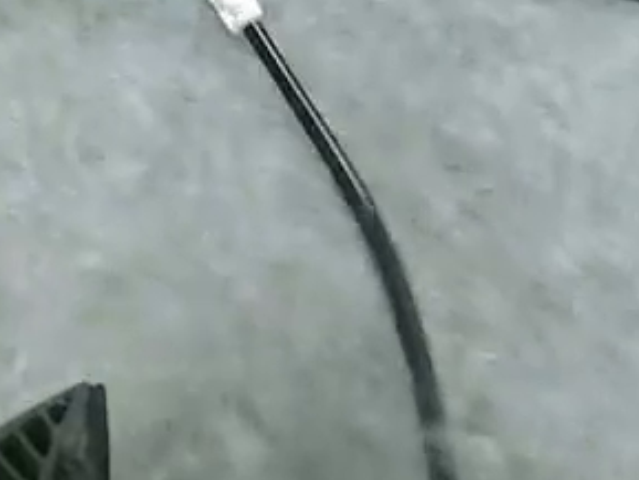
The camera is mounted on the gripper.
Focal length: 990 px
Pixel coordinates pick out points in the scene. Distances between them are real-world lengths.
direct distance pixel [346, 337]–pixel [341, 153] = 42 millimeters
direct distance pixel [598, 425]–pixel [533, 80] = 89 millimeters
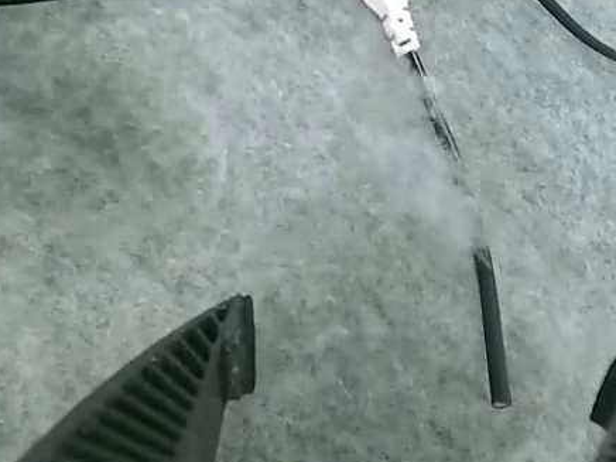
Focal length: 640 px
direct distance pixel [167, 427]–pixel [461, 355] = 124 millimeters
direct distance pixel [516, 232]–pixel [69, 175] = 147 millimeters
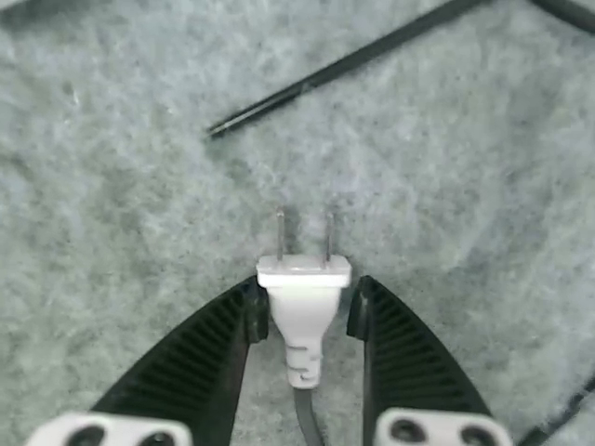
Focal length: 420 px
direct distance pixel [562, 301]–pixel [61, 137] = 154 millimeters
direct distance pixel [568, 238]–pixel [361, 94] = 79 millimeters
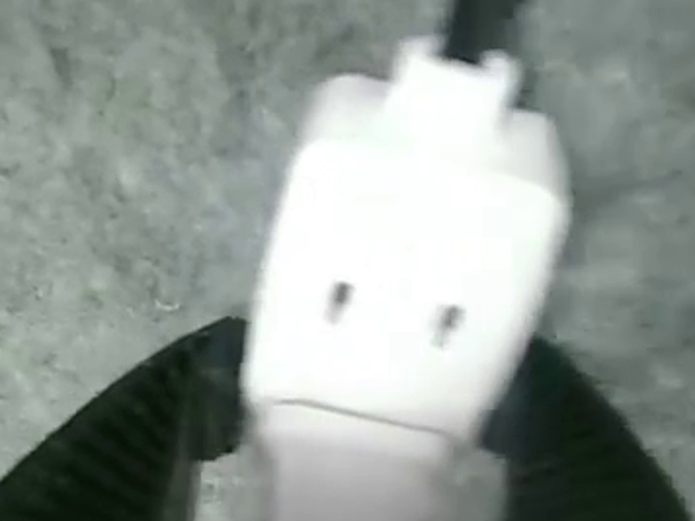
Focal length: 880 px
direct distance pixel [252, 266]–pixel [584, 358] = 46 millimeters
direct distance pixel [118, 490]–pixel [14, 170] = 49 millimeters
